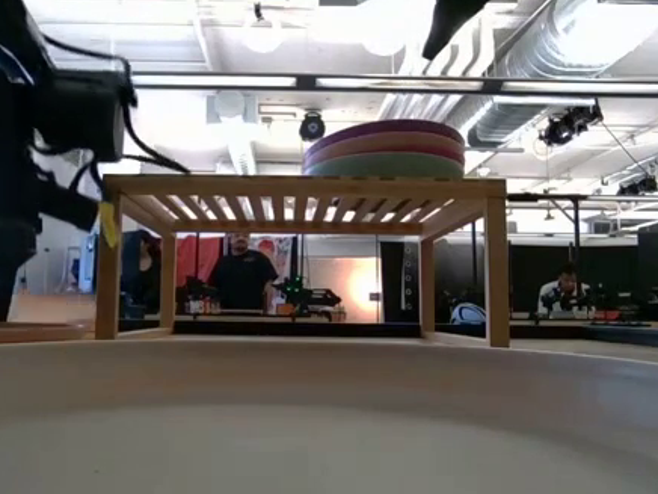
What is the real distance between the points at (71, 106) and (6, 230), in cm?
11.6
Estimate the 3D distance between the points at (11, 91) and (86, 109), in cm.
6.1
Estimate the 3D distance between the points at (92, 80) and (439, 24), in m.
0.328
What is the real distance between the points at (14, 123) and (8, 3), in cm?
9.1
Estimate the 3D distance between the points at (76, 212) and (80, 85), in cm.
10.7
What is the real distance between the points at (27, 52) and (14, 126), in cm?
5.9
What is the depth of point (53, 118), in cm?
39.8
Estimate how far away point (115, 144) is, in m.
0.417
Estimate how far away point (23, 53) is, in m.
0.386
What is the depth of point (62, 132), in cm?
40.4
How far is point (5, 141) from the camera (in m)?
0.398
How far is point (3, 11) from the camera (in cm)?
38.7
